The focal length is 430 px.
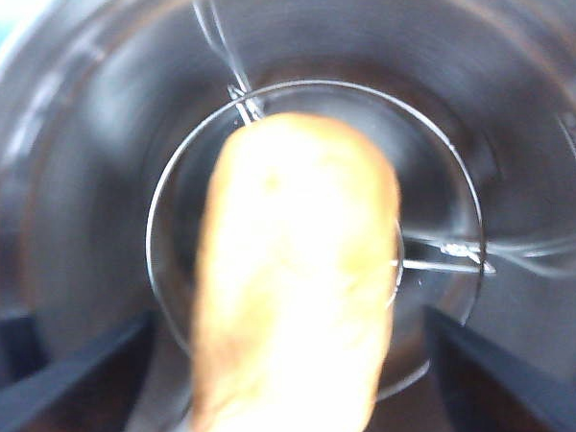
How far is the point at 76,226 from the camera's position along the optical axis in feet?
0.49

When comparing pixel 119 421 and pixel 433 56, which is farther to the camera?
pixel 433 56

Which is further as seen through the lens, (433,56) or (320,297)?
(433,56)

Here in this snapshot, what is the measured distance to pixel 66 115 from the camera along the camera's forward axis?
0.482 ft

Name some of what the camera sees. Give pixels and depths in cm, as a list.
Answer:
- potato [296,278]: 9.7 cm

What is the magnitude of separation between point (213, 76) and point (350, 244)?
0.340 feet

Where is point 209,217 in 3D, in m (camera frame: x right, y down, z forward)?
(-0.018, 0.000, 0.102)

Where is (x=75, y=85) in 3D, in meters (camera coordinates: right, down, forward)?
(-0.071, -0.044, 0.147)

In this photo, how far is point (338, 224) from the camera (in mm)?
96

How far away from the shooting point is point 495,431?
8.7cm

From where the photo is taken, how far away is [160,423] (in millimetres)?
165

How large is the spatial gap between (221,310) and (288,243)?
22mm

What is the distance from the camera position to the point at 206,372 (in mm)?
101

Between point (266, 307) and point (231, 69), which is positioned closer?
point (266, 307)

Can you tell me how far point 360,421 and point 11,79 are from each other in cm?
14.8

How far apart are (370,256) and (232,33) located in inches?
4.31

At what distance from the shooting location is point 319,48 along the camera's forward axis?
16.8 cm

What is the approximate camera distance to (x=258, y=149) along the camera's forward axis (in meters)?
0.10
